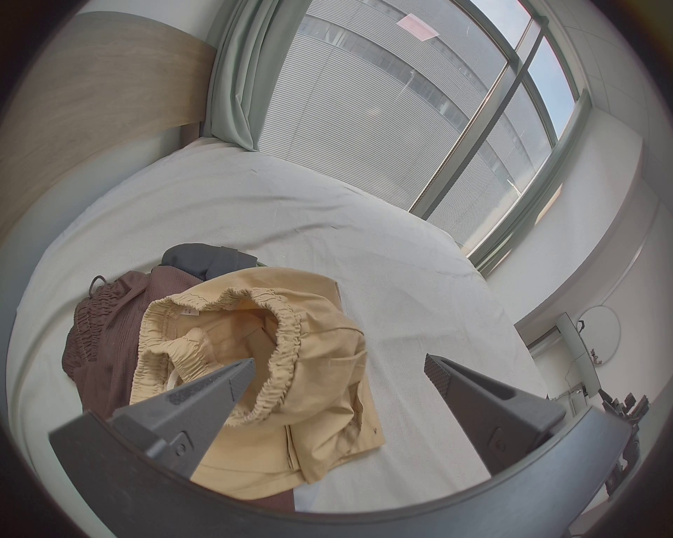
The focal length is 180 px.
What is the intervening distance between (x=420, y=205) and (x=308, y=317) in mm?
1533

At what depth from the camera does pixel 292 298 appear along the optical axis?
0.162 meters

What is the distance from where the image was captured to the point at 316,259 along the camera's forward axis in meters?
0.428

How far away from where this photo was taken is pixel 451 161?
110.8 cm

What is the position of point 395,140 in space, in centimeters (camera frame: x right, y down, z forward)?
(39.8, -86.5, 103.0)

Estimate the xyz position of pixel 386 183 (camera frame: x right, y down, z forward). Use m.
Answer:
(0.375, -0.638, 1.246)

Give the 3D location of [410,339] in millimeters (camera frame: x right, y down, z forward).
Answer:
(170, 161, 380)

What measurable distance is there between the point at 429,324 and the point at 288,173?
81.2cm

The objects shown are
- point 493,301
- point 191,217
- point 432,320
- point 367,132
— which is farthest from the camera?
point 367,132

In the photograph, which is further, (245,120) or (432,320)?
(245,120)

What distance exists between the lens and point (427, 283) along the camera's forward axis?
60.3cm

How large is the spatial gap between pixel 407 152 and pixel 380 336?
4.230ft

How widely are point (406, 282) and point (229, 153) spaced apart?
0.898 metres

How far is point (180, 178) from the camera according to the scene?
390 millimetres

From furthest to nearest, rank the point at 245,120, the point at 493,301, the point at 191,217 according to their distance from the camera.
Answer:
the point at 493,301 > the point at 245,120 > the point at 191,217

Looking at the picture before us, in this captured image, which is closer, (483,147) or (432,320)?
(432,320)

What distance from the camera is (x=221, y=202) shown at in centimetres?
40.4

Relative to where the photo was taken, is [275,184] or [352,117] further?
[352,117]

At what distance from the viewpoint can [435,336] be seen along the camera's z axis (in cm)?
42.2

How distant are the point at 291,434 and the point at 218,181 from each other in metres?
0.631

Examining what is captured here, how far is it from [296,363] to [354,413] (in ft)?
0.499

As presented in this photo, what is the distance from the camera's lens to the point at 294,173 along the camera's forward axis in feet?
2.612

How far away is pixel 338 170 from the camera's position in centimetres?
112.1
